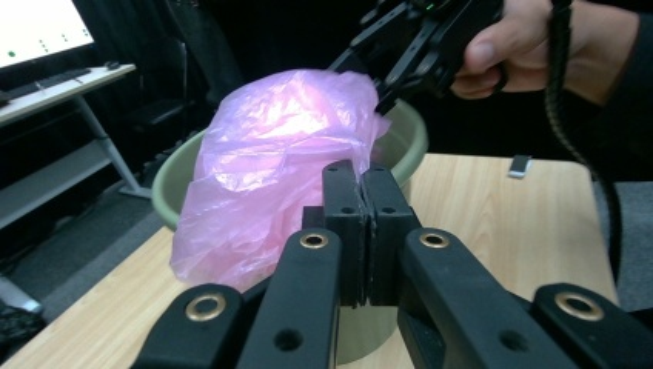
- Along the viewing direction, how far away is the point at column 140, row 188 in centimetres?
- Roughly 201.7 centimeters.
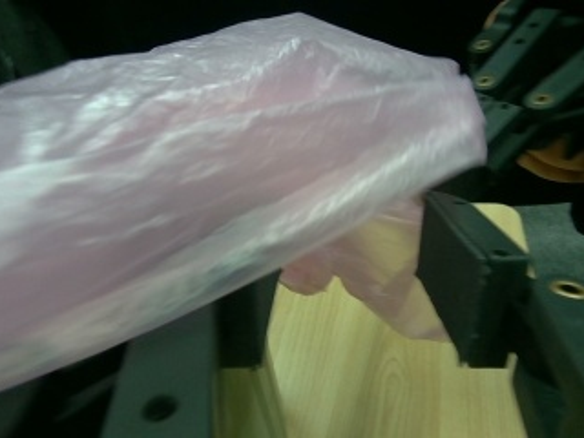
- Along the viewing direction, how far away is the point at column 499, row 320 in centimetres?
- Roughly 7.0 centimeters.
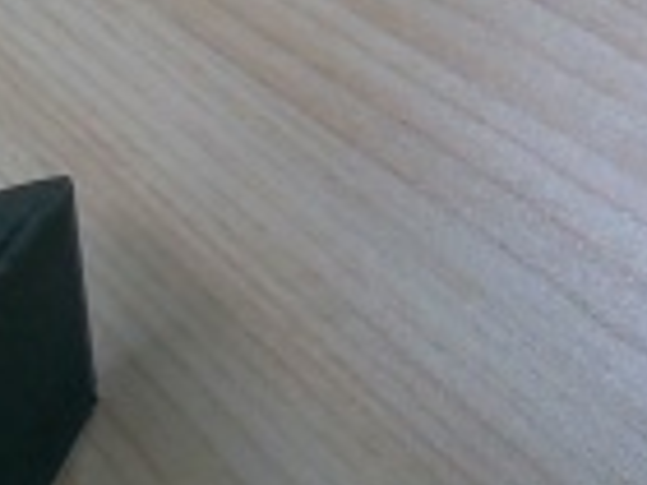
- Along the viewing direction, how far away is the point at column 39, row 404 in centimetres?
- Roughly 8.1 centimeters.
